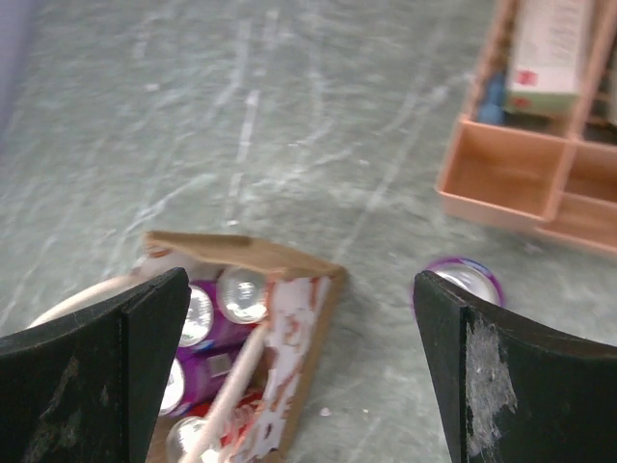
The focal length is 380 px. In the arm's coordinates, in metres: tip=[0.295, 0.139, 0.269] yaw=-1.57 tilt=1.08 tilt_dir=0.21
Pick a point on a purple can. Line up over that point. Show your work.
Purple can: pixel (198, 375)
Going straight down, the gripper lands at: (404, 283)
Offset right in the picture ~ -0.176 m
Offset up in the picture ~ -0.085 m
Picture right, in the arm's axes = (cos(yaw), sin(yaw)) = (cos(-1.57), sin(-1.57)) = (0.001, -1.000)
Picture up, in the arm's axes = (-sin(yaw), cos(yaw)) = (1.000, 0.001)
Move = offset right * picture right + offset up * picture up = -0.176 * (0.001, -1.000) + (-0.085) * (1.000, 0.001) = (-0.085, 0.176) m
Target = tip + move = (0.295, 0.139) + (-0.085, 0.176) = (0.210, 0.315) m
Length of the move = sqrt((-0.085)**2 + 0.176**2) = 0.195 m
Lined up to begin with (within 0.02 m)? 0.195 >= 0.02, so no
